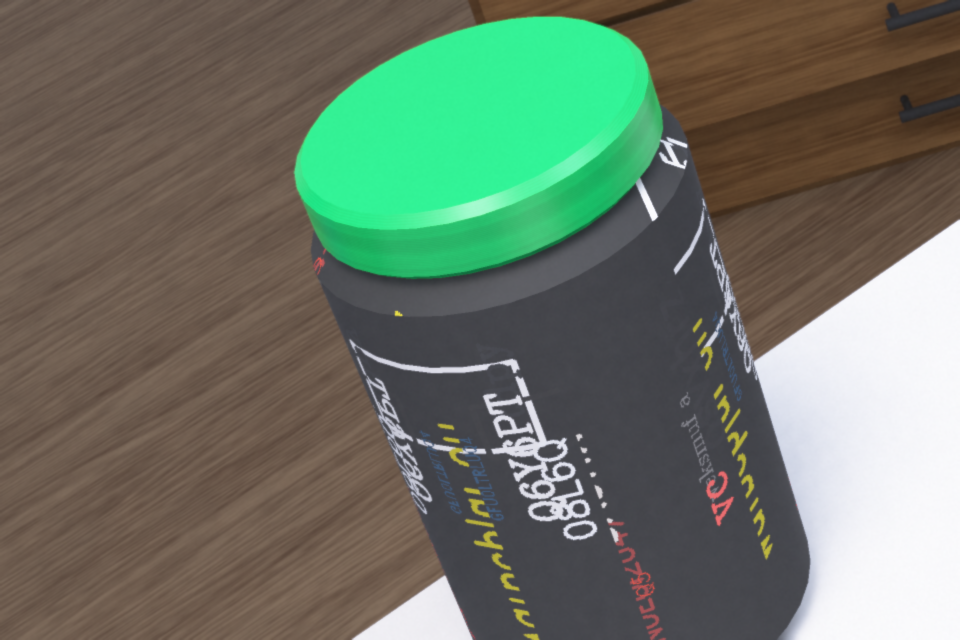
Query: camera to the spot at pixel column 459, row 215 distance pls
Report lengths in m.
Result: 0.41m
Query: So how far away from us is the spot at pixel column 362, row 409 in this picture, in m?
Result: 2.06m
Query: Looking at this photo, what's the depth of the spot at pixel column 584, row 590, in m?
Result: 0.46m
